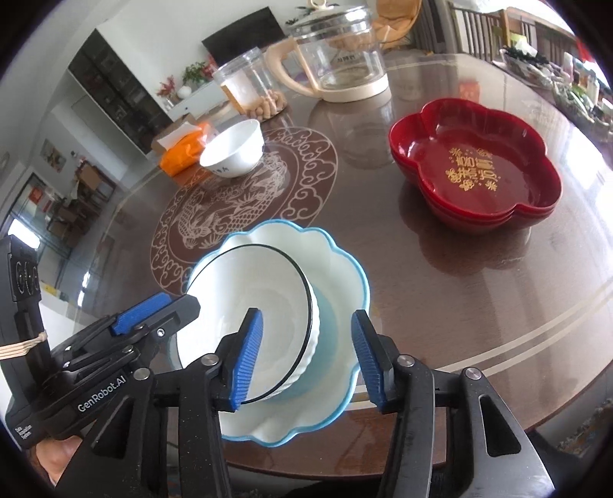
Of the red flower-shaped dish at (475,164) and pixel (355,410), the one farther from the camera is the red flower-shaped dish at (475,164).
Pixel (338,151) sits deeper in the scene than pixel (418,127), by 9.2 centimeters.
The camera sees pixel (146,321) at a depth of 11.3 centimeters.
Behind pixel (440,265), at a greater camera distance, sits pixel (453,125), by 2.8 centimeters.
